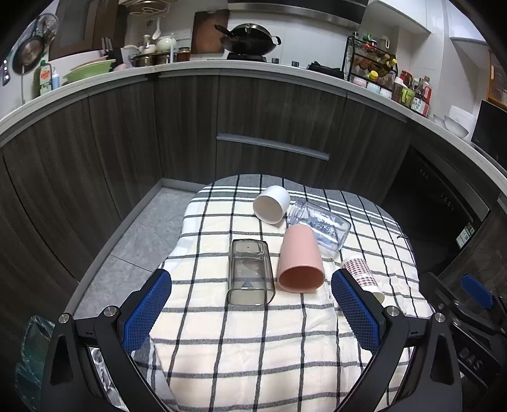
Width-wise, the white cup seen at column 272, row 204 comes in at 8.3 cm.
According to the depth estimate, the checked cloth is 23.0 cm from the camera.
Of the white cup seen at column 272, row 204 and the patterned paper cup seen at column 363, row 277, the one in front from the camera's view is the patterned paper cup.
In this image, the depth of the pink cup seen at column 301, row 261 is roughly 26.5 cm.
